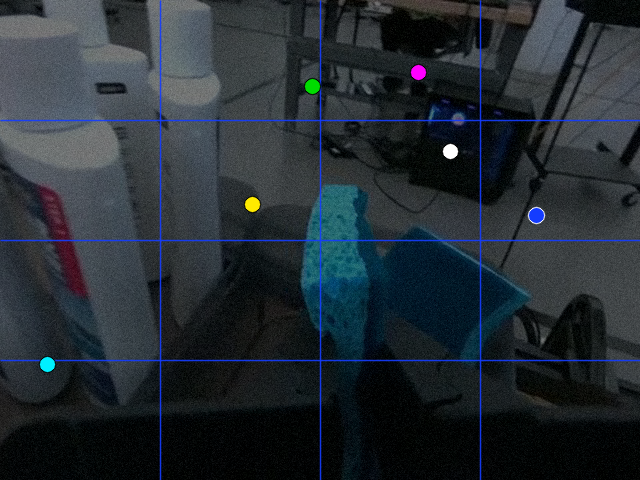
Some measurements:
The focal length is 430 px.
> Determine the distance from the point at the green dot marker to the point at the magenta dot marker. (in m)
0.7 meters
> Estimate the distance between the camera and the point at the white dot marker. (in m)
2.2 meters
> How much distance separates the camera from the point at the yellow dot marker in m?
0.3 meters
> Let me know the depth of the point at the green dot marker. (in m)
2.6 meters
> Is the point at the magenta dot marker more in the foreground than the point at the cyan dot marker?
No
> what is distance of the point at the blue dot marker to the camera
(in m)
2.2 meters
